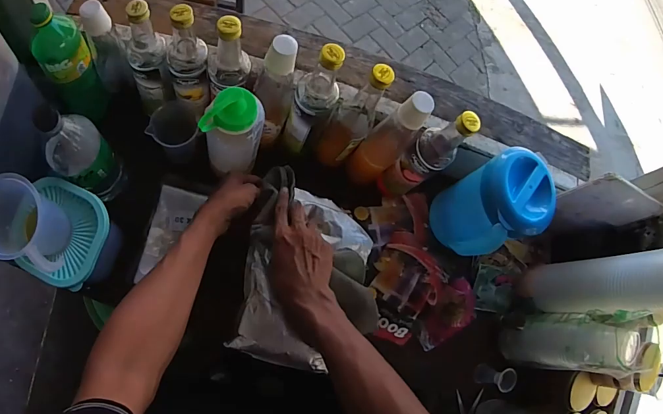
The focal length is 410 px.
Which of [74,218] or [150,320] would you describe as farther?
[74,218]

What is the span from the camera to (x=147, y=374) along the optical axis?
1.096 feet

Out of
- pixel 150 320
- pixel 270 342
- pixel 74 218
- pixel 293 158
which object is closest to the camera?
pixel 150 320

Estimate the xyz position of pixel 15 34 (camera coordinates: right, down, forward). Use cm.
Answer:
(-51.6, -28.9, 48.0)

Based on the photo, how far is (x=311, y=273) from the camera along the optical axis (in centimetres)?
50.4

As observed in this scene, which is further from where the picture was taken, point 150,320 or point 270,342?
point 270,342

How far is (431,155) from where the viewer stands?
0.548 metres

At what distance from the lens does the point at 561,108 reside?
2.062 m

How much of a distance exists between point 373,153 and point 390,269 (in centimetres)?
19.8

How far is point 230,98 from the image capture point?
45.8 cm

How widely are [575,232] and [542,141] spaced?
7.59 inches

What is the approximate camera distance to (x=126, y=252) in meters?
0.592

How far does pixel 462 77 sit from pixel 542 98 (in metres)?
0.550

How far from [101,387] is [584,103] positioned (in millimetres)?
2711

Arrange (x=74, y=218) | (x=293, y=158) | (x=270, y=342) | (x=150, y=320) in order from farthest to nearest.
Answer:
1. (x=293, y=158)
2. (x=270, y=342)
3. (x=74, y=218)
4. (x=150, y=320)

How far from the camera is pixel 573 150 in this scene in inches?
28.73

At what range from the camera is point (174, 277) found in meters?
0.415

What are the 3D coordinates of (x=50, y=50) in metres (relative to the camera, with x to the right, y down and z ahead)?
(-0.366, -0.209, 0.415)

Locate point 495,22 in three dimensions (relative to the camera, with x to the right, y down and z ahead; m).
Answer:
(1.036, -1.068, 2.125)

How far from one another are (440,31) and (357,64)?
5.384 feet

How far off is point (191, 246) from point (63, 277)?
0.181 metres

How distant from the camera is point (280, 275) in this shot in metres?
0.514
